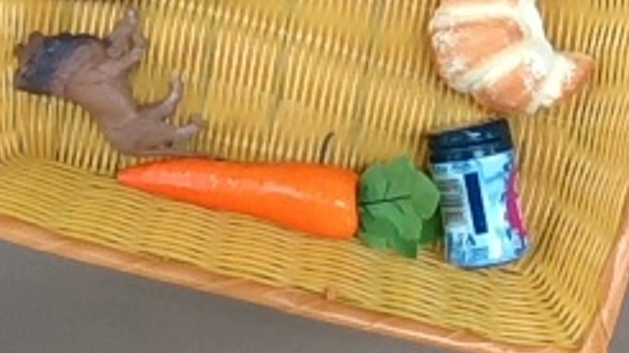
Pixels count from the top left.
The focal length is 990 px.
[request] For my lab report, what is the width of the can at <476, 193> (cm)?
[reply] 4.2 cm
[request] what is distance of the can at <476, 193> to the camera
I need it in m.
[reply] 0.539 m
